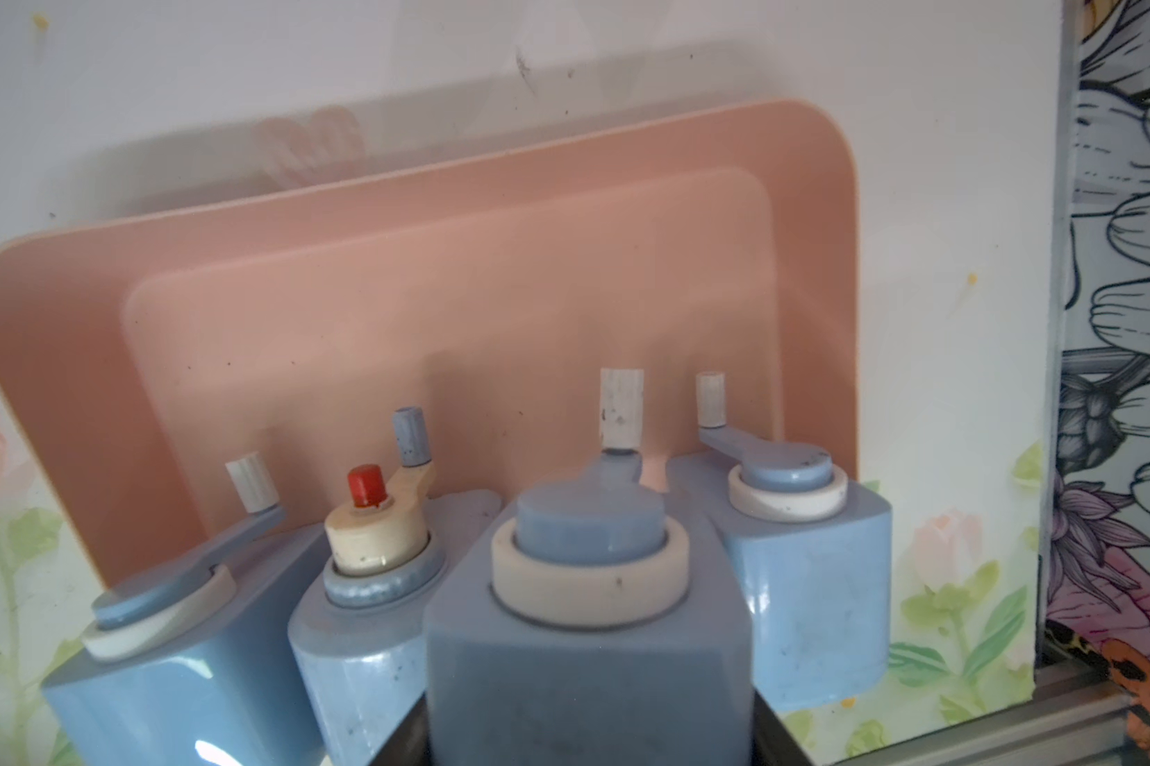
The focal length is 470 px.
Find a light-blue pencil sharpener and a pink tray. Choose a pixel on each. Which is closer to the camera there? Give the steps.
Light-blue pencil sharpener: at (180, 698), depth ≈ 12.8 cm
Pink tray: at (194, 336), depth ≈ 17.7 cm
Depths: 12.8 < 17.7
Answer: light-blue pencil sharpener
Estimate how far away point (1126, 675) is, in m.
0.276
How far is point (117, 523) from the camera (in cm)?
16.2
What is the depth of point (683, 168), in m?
0.176
